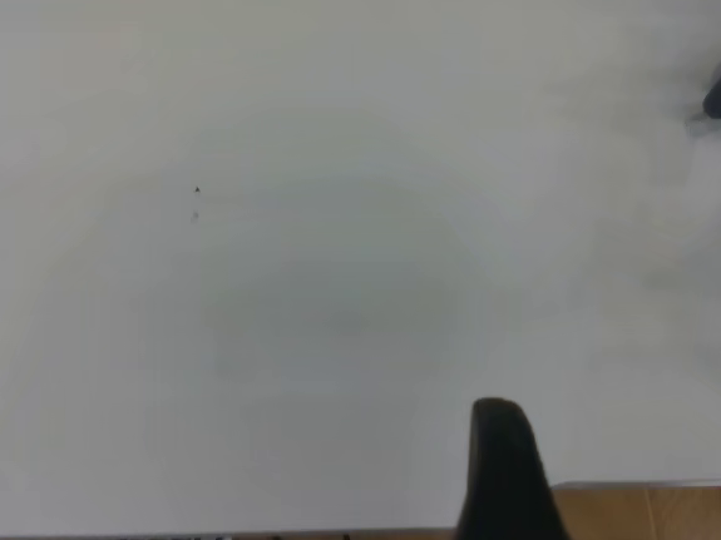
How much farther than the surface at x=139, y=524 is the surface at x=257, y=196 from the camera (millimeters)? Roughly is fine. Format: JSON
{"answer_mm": 99}
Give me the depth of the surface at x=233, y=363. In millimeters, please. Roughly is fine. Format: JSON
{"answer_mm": 502}
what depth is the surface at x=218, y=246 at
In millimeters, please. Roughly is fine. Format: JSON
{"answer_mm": 540}
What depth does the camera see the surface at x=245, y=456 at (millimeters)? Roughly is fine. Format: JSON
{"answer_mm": 476}
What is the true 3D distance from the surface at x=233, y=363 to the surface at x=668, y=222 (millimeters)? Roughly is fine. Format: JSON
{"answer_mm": 320}
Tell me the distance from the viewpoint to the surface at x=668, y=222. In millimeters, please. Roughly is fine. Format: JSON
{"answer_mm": 549}
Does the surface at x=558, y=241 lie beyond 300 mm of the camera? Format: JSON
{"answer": true}
